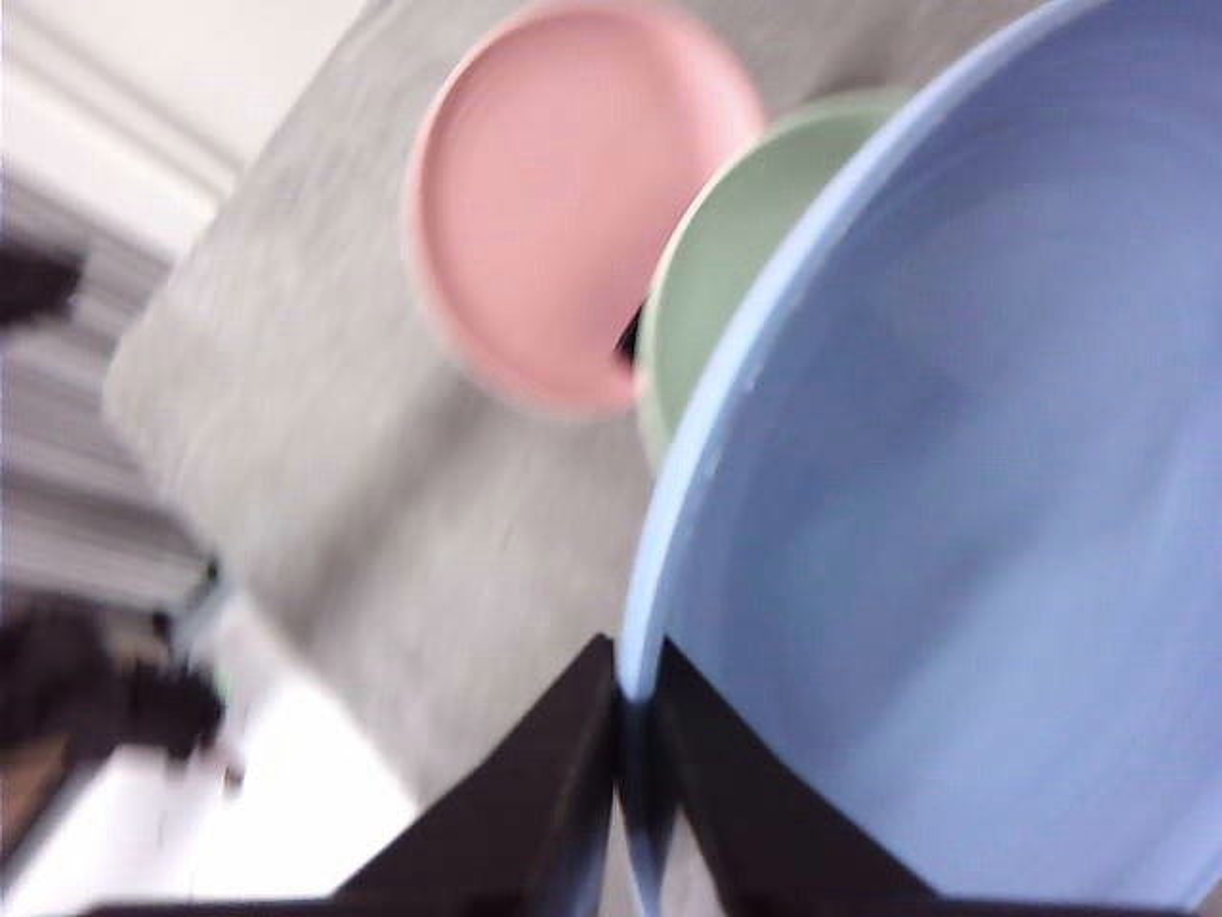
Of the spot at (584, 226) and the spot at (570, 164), the spot at (570, 164) is higher.
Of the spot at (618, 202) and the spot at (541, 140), the spot at (541, 140) is higher.
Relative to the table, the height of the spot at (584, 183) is 0.091 meters.
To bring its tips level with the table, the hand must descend 0.303 meters.
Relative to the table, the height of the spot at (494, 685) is 0.000 meters.
